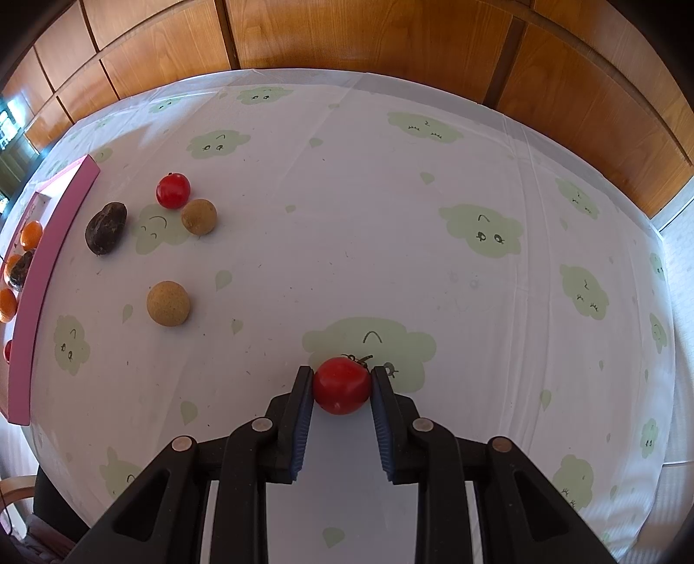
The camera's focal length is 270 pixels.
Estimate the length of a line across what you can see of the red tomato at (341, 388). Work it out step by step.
Real size ≈ 2.7 cm
Edge pixels: (341, 415), (343, 354)
Size in the image = √((343 − 341)² + (415 − 354)²) = 61 px
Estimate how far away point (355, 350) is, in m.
0.133
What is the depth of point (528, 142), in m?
0.204
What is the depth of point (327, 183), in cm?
17.0
